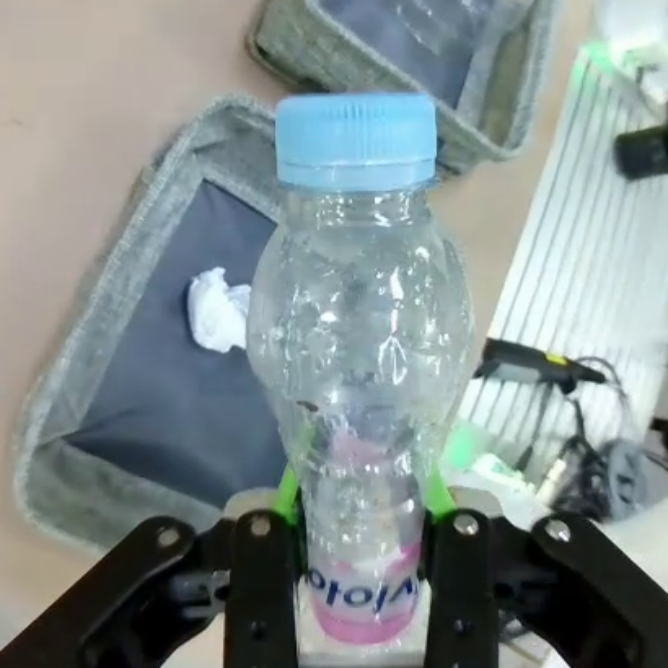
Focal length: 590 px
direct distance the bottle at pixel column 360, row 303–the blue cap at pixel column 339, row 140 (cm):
3
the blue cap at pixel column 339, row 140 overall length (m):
0.03
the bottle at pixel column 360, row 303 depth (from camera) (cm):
10
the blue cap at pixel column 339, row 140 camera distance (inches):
4
